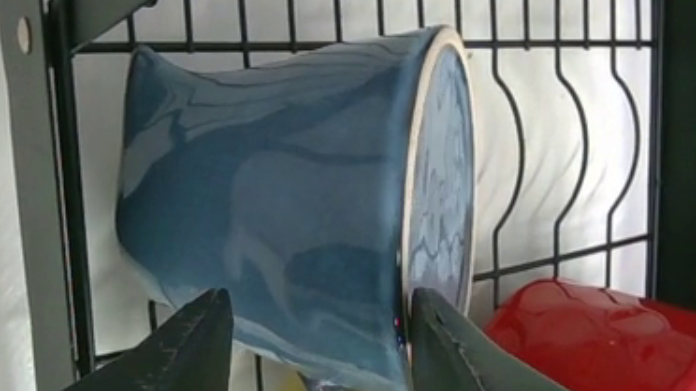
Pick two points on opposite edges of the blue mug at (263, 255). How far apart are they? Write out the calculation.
Physical size: about 8.8 cm
Edge pixels: (134, 264), (472, 242)
Apparent size = sqrt((472 - 134)^2 + (264 - 242)^2) = 339 px
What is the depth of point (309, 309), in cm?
14.7
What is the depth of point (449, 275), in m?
0.177
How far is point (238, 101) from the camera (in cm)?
17.0
